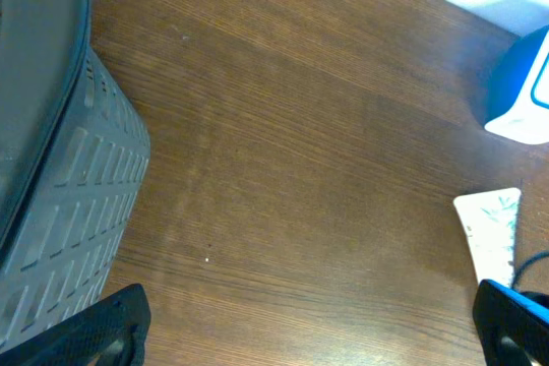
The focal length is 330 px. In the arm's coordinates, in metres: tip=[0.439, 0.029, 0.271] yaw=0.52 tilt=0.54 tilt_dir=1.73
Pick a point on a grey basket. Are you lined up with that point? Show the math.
Grey basket: at (54, 257)
Where the gripper would land: (261, 224)
Offset right in the picture ≈ -0.111 m
Offset up in the picture ≈ -0.001 m
Picture right, in the arm's axes = (cos(yaw), sin(yaw)) = (cos(0.52), sin(0.52)) = (0.868, 0.497)
Picture up, in the arm's axes = (-sin(yaw), cos(yaw)) = (-0.497, 0.868)
Move = offset right × picture right + offset up × picture up = -0.111 × (0.868, 0.497) + (-0.001) × (-0.497, 0.868) = (-0.096, -0.056) m
New position = tip + move = (0.439, 0.029) + (-0.096, -0.056) = (0.343, -0.027) m
Length of the move = √((-0.096)² + (-0.056)²) = 0.111 m
Lined up (within 0.02 m)? 0.111 ≥ 0.02, so no
